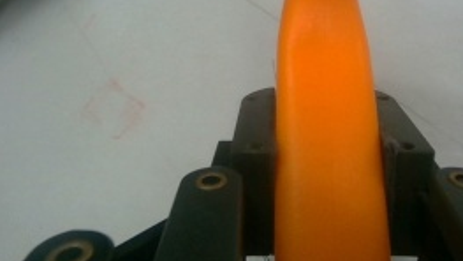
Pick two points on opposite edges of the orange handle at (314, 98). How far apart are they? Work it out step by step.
Real span ≈ 2.1 cm
Edge pixels: (279, 98), (374, 98)
Span in the image = 374 − 279 = 95 px
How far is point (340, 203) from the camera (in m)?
0.07
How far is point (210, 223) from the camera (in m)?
0.06
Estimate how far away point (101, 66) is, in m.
0.25
